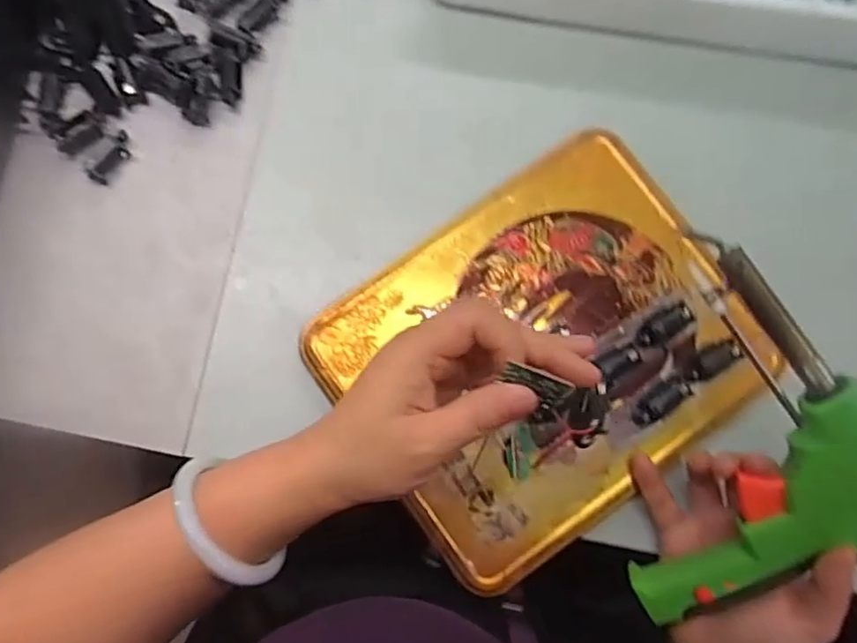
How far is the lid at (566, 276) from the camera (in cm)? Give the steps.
Opposite edges: (406, 501), (722, 275)
Real size ≈ 23.0 cm
Size in the image = sqrt((722 - 406)^2 + (501 - 275)^2) = 388 px
Focal length ≈ 650 px
Depth = focal length * real size / size in the image = 650 * 23.0 / 388 = 38.5 cm
